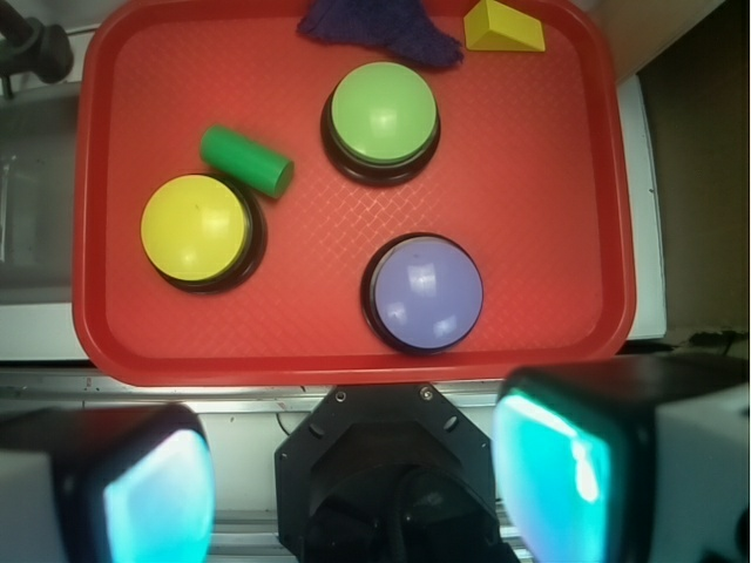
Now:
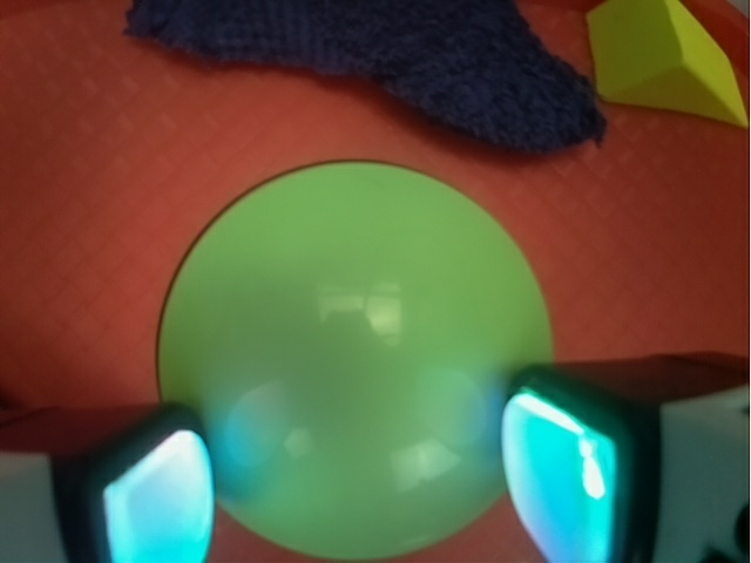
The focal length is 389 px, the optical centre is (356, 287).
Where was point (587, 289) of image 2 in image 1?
[462, 113]
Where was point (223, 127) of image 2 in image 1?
[333, 63]
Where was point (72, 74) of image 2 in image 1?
[276, 45]
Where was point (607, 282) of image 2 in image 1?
[470, 111]
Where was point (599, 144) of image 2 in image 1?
[462, 64]
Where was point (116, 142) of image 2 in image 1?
[296, 69]
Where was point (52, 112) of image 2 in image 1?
[270, 58]
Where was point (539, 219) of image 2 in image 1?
[443, 91]
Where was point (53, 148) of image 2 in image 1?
[272, 71]
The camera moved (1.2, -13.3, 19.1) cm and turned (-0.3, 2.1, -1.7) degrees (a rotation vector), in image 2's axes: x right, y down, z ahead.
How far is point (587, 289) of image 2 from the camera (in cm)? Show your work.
Same point in image 1: (462, 113)
Lens distortion: small
Corrected for the turn = (462, 113) rotated by (0.3, -2.1, 1.7) degrees = (452, 115)
Parallax in y = 115 - 289 = -174 px
Pixels from centre = 115 - 287 = -172 px
Depth = (focal length × move down - pixels from centre × move ahead) / parallax = (389 × (-13.3) - (-172) × 19.1) / (-174) = (-5173.7 - (-3285.2)) / (-174) = -1888.5 / (-174) = 10.9 cm
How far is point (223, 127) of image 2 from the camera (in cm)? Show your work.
Same point in image 1: (333, 63)
Lens distortion: small
Corrected for the turn = (333, 63) rotated by (0.3, -2.1, 1.7) degrees = (325, 59)
Parallax in x = 325 - 223 = 102 px
Pixels from centre = 325 - 356 = -31 px
Depth = (focal length × move right - pixels from centre × move ahead) / parallax = (389 × 1.2 - (-31) × 19.1) / 102 = (466.8 - (-592.1)) / 102 = 1058.9 / 102 = 10.4 cm
